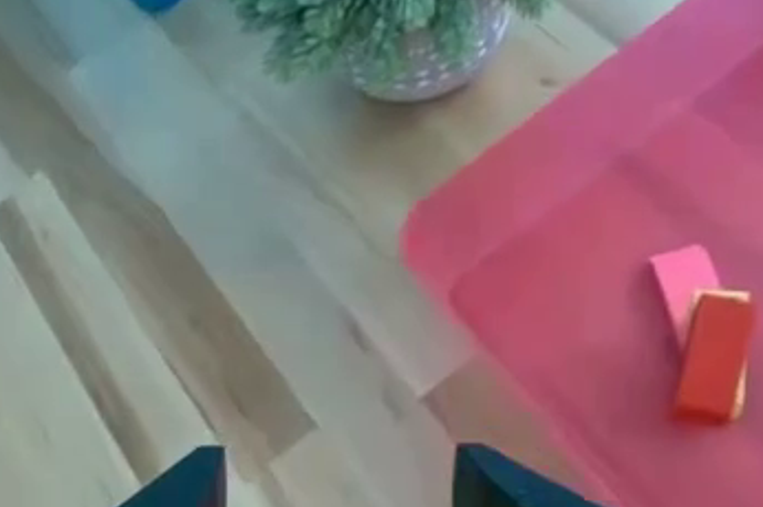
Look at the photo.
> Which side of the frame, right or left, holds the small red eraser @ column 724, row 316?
right
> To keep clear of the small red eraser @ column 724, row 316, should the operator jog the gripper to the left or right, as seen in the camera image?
left
